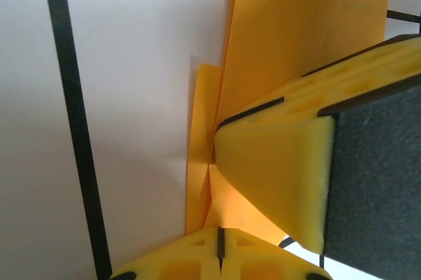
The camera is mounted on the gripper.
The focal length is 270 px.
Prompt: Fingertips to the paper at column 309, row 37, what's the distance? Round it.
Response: Approx. 9 cm

